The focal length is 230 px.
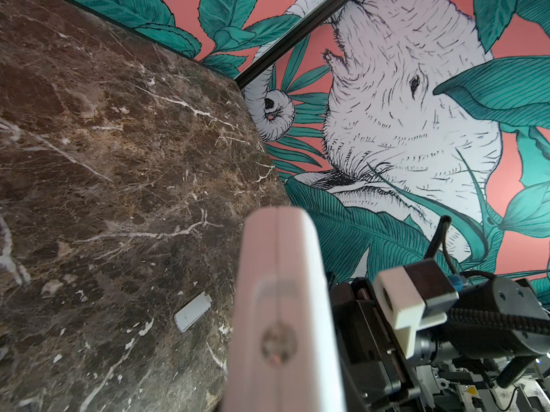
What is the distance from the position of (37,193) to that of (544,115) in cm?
96.8

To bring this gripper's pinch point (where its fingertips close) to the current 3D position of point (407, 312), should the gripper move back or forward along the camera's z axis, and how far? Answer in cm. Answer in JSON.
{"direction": "forward", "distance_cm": 5.7}

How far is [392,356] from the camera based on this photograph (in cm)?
16.8

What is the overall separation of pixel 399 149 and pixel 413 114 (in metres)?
0.10

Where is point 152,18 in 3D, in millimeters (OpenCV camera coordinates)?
(-258, -373, 496)

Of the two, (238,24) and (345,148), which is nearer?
(238,24)

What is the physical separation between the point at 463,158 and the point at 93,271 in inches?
32.47

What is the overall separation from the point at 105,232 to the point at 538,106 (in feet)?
3.02

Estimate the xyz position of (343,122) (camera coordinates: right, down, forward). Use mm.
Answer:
(224, -254, 729)

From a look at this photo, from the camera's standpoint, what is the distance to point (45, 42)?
0.32 meters

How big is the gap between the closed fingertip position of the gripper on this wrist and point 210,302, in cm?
31.3

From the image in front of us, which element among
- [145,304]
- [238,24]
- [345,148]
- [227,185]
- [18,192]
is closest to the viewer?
[18,192]

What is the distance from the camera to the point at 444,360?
0.753 feet

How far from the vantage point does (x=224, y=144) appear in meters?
0.58

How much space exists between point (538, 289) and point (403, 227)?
37.0 cm

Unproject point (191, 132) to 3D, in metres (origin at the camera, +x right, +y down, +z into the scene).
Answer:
(-0.173, -0.145, 0.490)

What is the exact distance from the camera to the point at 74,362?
0.23 meters

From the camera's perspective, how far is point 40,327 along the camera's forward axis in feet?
0.73

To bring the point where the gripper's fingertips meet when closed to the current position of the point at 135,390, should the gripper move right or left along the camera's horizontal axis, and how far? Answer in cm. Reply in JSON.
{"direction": "left", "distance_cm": 15.1}

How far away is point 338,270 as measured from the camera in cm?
82.9

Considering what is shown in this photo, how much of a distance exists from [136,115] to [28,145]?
15.7 cm

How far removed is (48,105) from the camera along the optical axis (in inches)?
11.49

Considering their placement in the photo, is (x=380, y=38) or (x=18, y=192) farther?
(x=380, y=38)

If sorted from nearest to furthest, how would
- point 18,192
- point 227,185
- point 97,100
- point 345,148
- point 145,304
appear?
point 18,192 → point 145,304 → point 97,100 → point 227,185 → point 345,148

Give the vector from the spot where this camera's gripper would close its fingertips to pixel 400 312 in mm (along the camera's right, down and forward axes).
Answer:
(80, 19, 57)

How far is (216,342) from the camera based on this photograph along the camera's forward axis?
0.08m

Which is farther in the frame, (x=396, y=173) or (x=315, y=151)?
(x=315, y=151)
